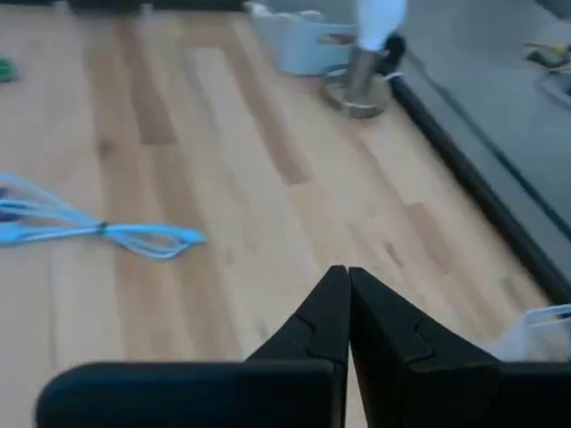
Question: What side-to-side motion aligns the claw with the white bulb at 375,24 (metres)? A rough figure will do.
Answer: Right by 0.06 m

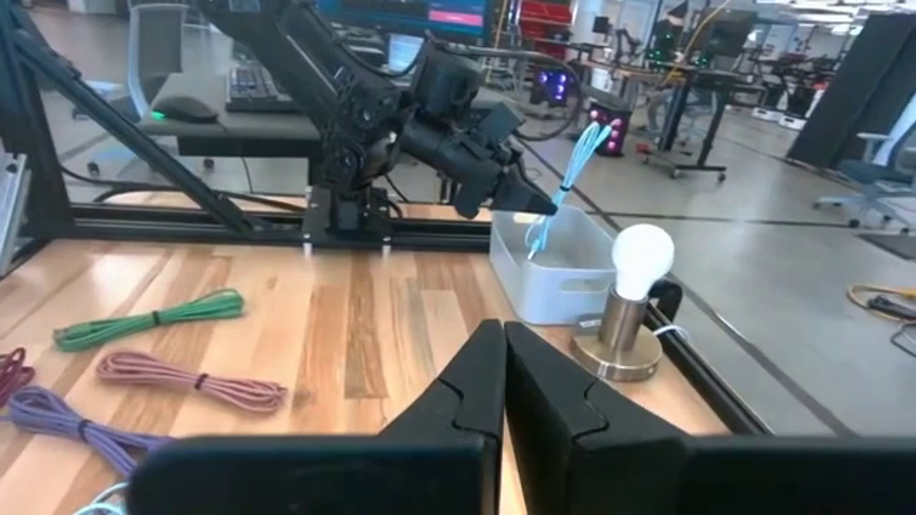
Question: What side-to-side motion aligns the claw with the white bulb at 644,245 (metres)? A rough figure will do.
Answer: Right by 0.17 m

